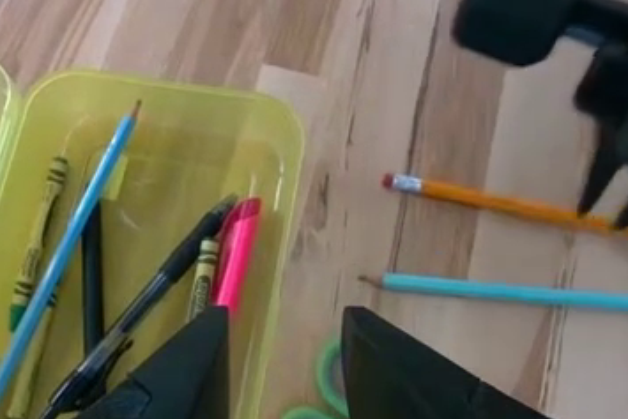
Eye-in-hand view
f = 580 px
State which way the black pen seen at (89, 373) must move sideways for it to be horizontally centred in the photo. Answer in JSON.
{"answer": "right"}
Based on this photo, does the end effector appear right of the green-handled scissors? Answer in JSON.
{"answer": false}
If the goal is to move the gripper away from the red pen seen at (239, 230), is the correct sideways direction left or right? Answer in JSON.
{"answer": "right"}
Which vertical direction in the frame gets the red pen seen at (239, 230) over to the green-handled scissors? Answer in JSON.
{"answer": "down"}
